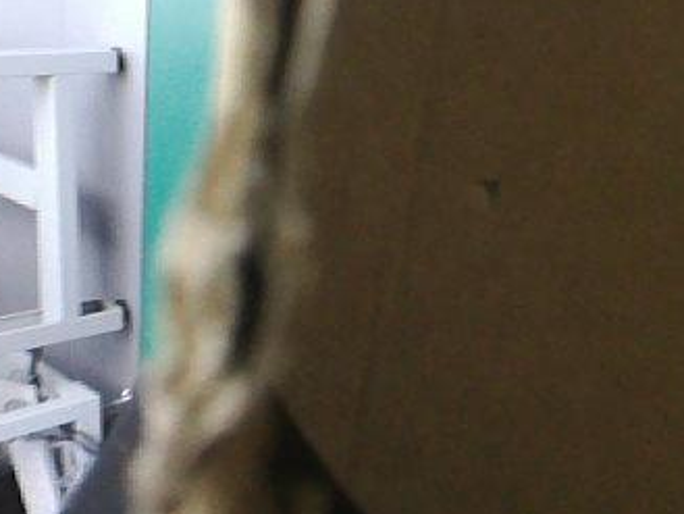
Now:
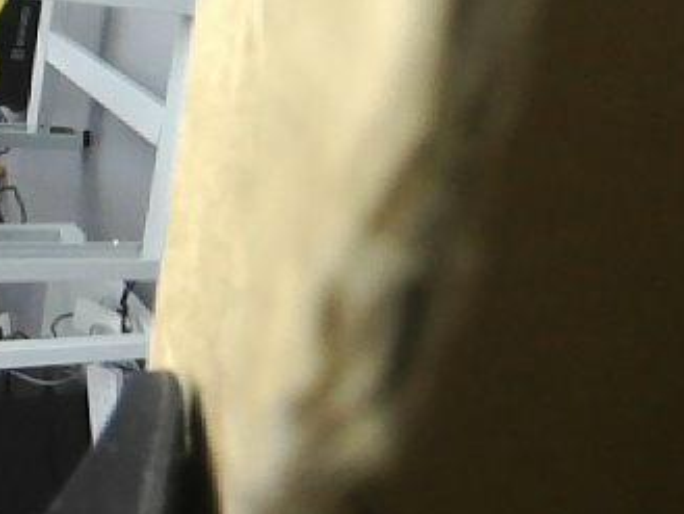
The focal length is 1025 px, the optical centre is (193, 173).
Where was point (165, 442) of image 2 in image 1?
on the gripper
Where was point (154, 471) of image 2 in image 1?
on the gripper
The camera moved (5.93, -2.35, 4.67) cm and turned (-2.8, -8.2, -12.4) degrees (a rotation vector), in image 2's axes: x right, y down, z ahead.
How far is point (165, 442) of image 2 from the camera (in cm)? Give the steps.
Match in image 1: it moves with the camera, so can't triangulate
Estimated depth ≈ 9.7 cm
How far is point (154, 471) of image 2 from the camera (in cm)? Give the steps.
Match in image 1: it moves with the camera, so can't triangulate
Estimated depth ≈ 9.2 cm
